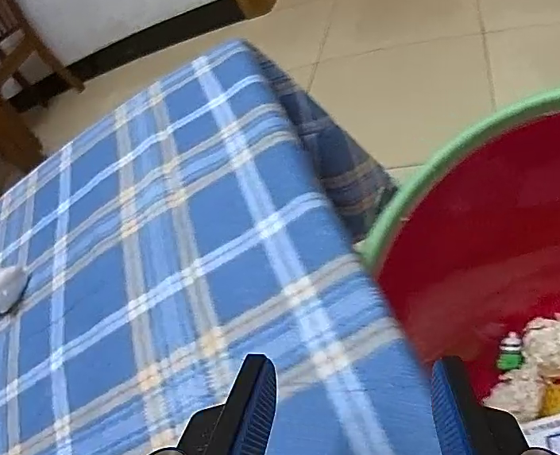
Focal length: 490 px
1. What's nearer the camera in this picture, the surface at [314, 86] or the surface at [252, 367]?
surface at [252, 367]
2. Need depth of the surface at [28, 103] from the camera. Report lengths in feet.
8.2
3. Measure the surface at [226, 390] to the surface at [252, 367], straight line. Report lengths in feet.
0.3
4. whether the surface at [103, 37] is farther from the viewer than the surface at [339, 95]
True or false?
true
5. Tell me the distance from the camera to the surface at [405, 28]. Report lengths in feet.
4.5
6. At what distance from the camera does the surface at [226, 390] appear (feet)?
0.7
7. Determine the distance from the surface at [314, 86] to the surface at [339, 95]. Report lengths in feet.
0.4
